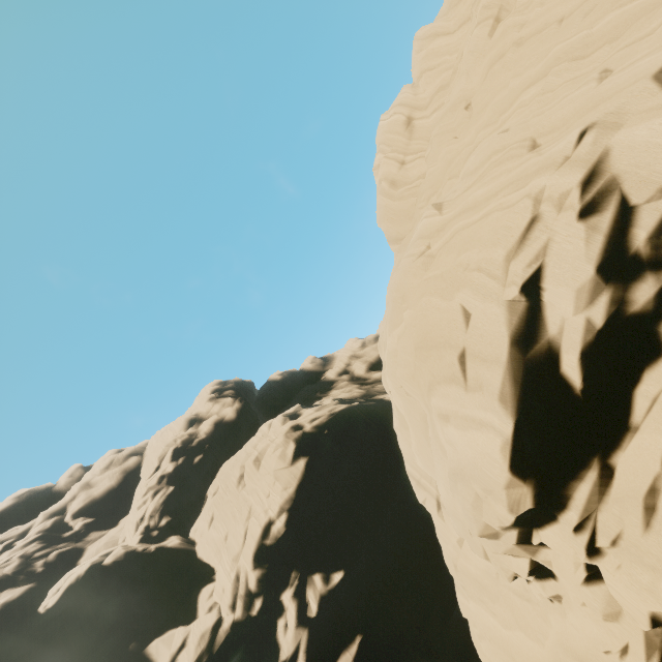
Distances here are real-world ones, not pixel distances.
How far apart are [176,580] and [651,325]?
6173 cm

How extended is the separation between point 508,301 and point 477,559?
14916 mm

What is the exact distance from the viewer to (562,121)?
9867 millimetres

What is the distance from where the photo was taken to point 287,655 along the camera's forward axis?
36.4 meters

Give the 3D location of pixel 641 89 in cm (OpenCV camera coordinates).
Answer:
(759, -589, 808)

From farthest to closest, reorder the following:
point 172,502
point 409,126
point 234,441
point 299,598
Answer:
point 234,441 > point 172,502 > point 299,598 > point 409,126

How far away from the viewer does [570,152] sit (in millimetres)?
8508

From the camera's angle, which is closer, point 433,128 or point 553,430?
point 553,430

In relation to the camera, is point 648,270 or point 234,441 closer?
point 648,270

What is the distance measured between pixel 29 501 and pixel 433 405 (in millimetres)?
106449

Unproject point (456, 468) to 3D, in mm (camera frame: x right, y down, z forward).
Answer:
(4194, 4574, 11047)

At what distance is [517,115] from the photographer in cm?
1230

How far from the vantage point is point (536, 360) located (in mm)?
8961

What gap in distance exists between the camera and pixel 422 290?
38.2 ft

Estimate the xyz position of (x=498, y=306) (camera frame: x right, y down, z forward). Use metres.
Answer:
(4.76, -0.69, 9.43)

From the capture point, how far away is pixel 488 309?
377 inches

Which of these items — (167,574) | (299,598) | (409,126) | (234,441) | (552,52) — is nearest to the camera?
(552,52)

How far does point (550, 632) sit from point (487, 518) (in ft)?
26.7

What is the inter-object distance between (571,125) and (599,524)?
11073 millimetres

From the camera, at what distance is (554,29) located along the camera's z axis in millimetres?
13000

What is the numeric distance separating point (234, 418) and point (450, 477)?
65.7m

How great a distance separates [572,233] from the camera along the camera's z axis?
27.0 feet

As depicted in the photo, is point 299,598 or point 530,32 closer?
point 530,32
